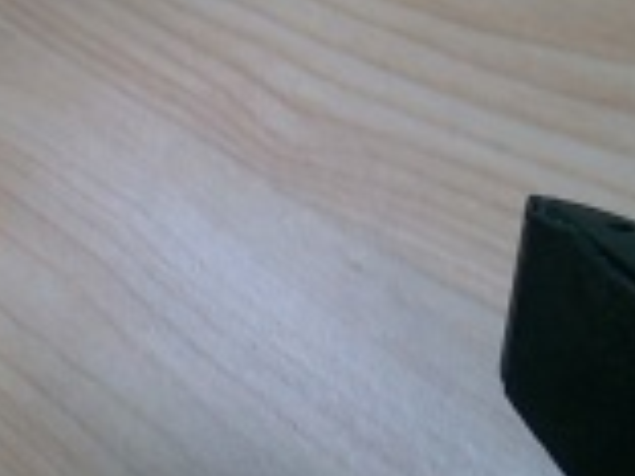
- Would you say the spot at pixel (197, 225) lies more than 10 inches from where the camera is?
= No
- Guess how far the spot at pixel (177, 124) is from the lens. Give it in inches. Number only.
= 6.7
- Estimate how far from the lens the spot at pixel (628, 75) is. Give it in inches. Number only.
= 7.3
- How far does the camera sit from the spot at pixel (413, 75) in inches? Number only.
= 7.2
- Can you tell how far the spot at pixel (466, 250) is from the camera in inches? Number only.
= 6.2
- Tell me how far into the scene the spot at pixel (75, 14) sits, measured from the camera. Give it in inches. Number only.
= 7.3
